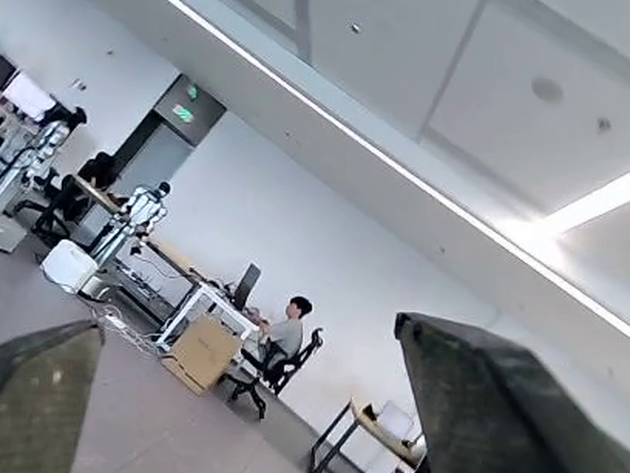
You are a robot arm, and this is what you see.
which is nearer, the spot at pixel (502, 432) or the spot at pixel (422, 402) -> Closer: the spot at pixel (502, 432)
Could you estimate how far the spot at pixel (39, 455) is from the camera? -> It's about 6.9 cm away.
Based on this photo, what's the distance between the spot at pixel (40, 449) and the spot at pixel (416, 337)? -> It comes to 7.0 cm.
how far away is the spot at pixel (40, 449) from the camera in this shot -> The depth is 7.0 cm.
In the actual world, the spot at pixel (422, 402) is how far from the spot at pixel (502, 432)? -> Just about 2.7 cm.
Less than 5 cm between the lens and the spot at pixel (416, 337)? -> nope
